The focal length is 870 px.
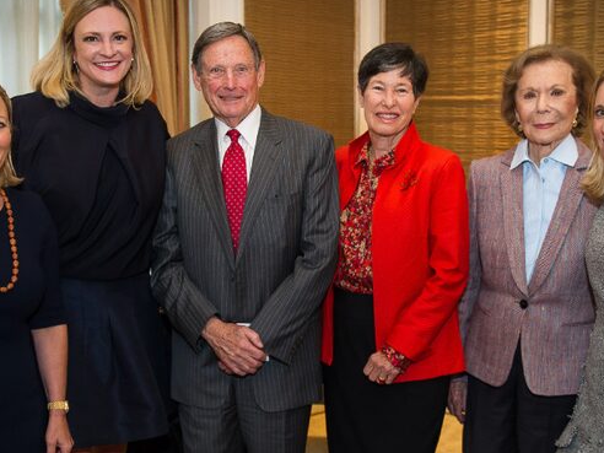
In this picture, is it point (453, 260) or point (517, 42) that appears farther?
point (517, 42)

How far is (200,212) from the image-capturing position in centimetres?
232

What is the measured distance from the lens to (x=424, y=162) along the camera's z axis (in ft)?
7.70

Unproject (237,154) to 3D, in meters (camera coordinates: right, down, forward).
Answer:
(-0.18, -0.20, 2.37)

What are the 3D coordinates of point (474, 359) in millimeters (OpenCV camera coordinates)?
(469, 361, 2372)

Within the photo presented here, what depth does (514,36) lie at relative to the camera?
4472mm

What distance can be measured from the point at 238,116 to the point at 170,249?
413 mm

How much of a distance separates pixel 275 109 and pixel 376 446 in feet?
8.72

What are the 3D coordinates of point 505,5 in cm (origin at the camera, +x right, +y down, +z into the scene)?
(103, -112, 450)

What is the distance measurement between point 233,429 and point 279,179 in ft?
2.27

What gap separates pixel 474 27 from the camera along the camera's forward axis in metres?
4.64

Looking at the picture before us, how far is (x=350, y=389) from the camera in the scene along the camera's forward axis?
241 cm

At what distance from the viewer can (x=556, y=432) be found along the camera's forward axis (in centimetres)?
223

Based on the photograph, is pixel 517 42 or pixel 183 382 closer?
pixel 183 382

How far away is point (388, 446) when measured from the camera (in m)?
2.36

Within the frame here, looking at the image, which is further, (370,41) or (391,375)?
(370,41)

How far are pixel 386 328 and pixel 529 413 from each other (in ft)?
1.40

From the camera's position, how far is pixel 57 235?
7.05 ft

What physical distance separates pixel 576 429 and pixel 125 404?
1162 mm

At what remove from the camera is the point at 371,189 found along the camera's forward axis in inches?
94.7

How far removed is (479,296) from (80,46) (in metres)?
1.28
